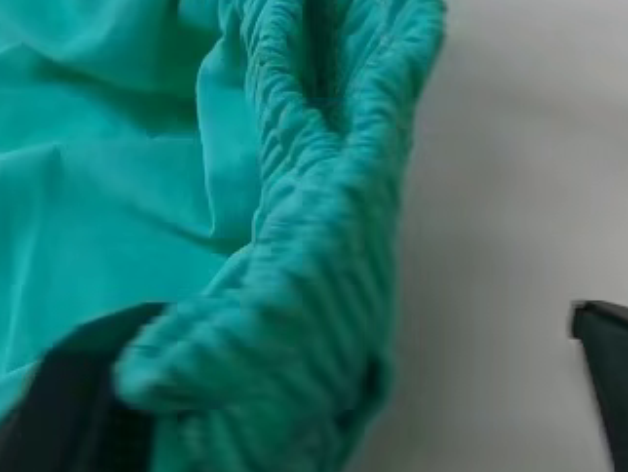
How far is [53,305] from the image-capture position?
0.456 feet

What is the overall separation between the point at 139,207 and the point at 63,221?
1.6cm

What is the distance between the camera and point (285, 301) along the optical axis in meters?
0.070

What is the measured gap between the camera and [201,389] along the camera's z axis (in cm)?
7.1

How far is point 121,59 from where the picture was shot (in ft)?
0.498

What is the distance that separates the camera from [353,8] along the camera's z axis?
0.105 meters

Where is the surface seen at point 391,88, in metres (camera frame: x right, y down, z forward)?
(0.008, -0.015, 0.082)

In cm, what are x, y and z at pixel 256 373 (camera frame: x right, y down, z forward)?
(-0.5, 1.3, 7.2)

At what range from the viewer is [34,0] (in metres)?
0.165

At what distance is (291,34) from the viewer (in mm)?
103

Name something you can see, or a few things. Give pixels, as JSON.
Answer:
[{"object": "waistband", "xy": [322, 78]}]

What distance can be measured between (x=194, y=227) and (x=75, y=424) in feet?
0.232

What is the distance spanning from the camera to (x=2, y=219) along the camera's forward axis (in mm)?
148
